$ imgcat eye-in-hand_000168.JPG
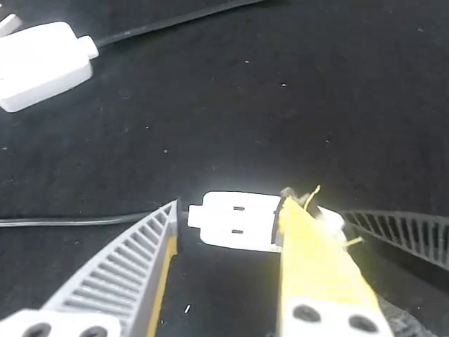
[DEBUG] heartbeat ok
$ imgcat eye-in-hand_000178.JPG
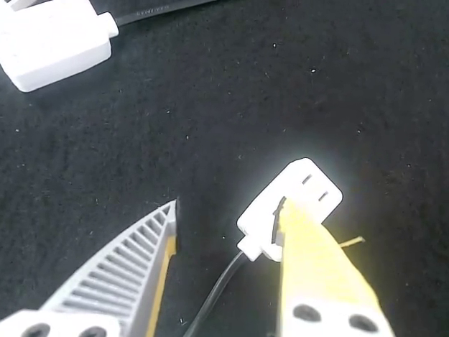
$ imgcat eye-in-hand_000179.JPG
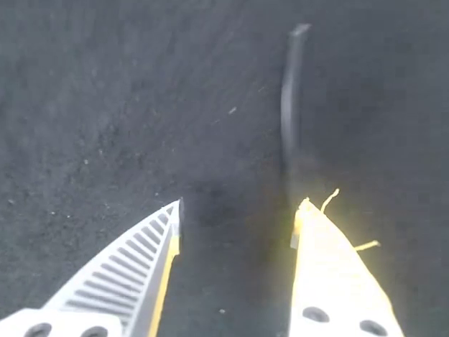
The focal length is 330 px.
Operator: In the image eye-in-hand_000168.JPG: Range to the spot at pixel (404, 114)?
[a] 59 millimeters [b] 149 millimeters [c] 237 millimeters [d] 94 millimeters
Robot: c
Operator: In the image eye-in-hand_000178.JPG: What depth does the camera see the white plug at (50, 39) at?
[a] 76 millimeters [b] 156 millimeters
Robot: b
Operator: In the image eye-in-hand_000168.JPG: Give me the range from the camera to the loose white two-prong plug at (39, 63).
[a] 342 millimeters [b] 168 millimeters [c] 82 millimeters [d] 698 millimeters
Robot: b
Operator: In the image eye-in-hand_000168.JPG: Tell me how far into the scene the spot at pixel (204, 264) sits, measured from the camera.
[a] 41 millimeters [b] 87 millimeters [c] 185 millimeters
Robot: c
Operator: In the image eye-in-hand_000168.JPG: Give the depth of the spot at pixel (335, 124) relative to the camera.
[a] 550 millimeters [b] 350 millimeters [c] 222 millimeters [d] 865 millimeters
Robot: c
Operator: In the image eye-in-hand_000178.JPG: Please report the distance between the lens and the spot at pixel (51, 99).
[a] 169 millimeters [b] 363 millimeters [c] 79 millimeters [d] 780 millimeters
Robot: a
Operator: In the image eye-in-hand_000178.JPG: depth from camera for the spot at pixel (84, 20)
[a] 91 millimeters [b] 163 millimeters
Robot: b
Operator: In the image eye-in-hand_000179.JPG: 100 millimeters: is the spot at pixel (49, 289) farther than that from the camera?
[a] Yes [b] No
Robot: a
